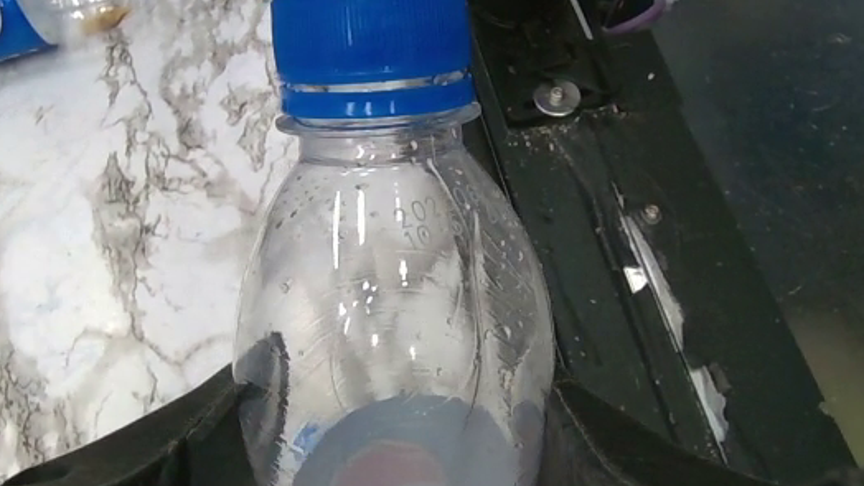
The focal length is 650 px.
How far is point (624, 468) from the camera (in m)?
0.079
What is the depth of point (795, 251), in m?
0.371
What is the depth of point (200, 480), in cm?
8.9
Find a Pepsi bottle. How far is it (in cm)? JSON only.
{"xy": [27, 2], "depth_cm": 42.0}
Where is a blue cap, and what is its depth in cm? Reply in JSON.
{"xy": [350, 38], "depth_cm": 8.6}
